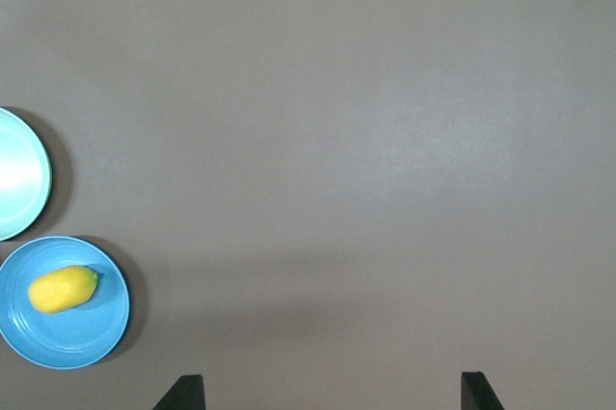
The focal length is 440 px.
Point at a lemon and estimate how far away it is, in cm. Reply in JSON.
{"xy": [61, 287], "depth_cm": 58.7}
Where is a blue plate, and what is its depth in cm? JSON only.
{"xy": [82, 337], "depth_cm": 65.5}
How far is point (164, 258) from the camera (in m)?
0.653
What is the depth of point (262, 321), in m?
0.660
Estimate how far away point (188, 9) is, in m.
0.623
